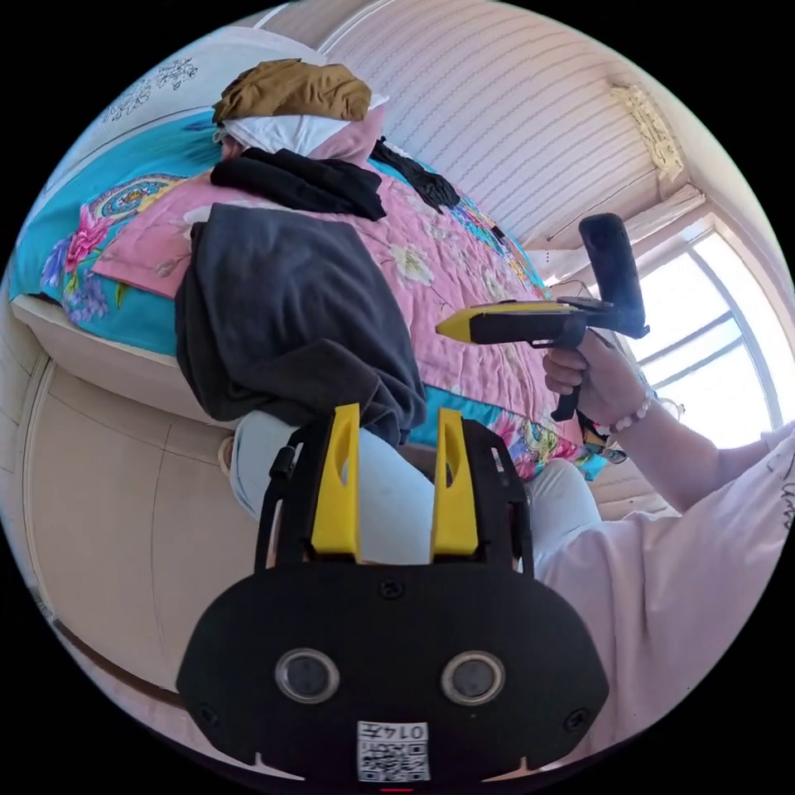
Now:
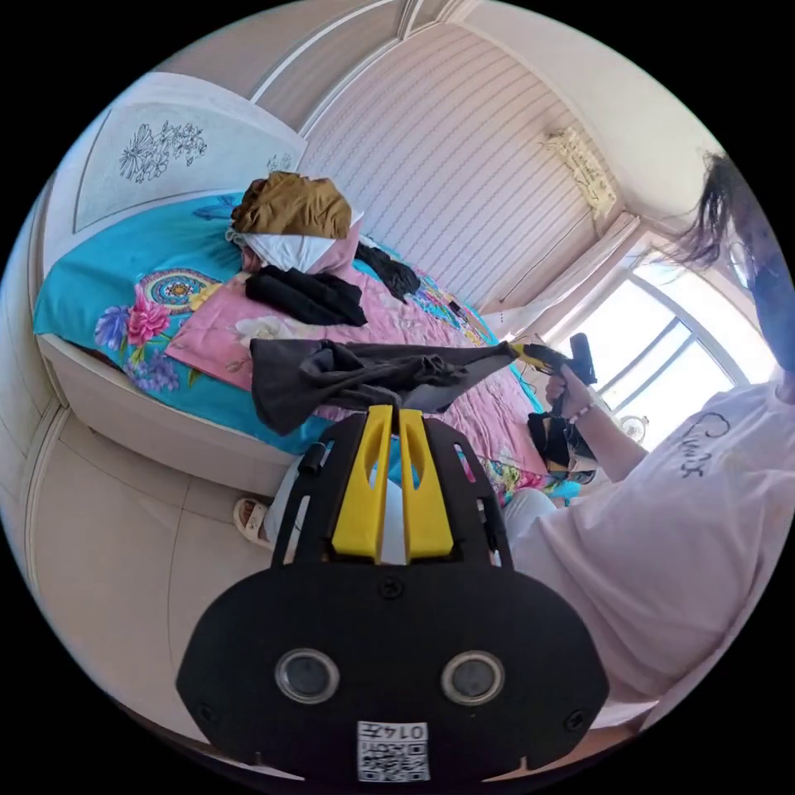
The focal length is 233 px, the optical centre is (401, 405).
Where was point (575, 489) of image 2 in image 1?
[601, 465]
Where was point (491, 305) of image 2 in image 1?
[537, 241]
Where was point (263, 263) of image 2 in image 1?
[245, 148]
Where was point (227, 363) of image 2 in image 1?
[158, 265]
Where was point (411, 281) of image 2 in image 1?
[449, 194]
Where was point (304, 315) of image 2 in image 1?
[289, 198]
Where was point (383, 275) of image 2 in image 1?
[414, 182]
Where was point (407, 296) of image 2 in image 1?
[443, 207]
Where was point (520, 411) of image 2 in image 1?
hidden
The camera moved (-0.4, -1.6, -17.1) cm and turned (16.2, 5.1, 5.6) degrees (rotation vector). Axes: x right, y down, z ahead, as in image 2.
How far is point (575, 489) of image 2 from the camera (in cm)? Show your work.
Match in image 1: (601, 465)
Lens distortion: too large to triangulate
Estimated depth ≈ 105.8 cm
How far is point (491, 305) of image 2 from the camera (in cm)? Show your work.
Match in image 1: (537, 241)
Lens distortion: too large to triangulate
Estimated depth ≈ 233.2 cm
